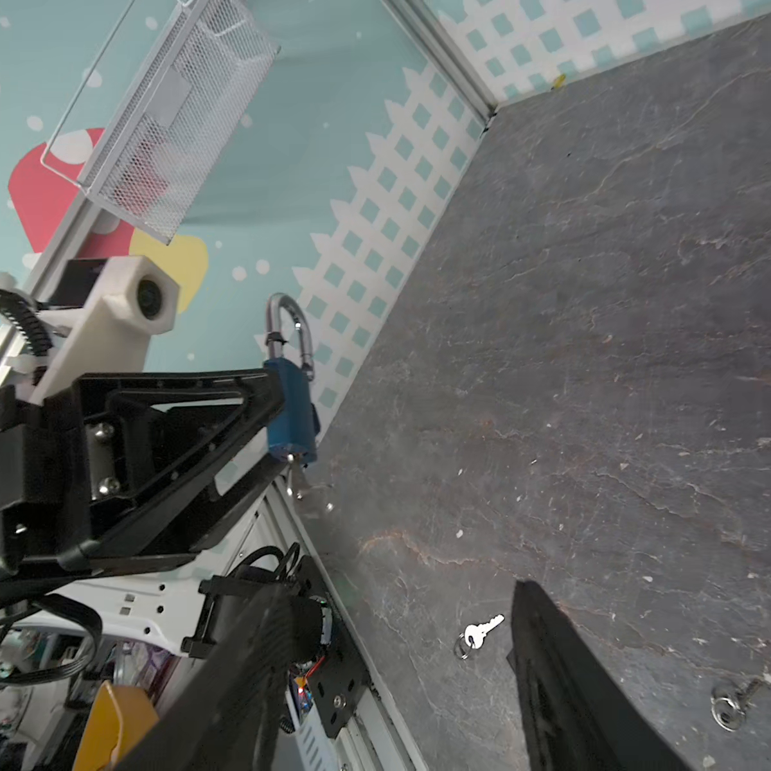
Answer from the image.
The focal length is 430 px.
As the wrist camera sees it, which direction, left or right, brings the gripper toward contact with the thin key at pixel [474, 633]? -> right
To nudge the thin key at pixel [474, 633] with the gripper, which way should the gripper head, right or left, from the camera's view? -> right
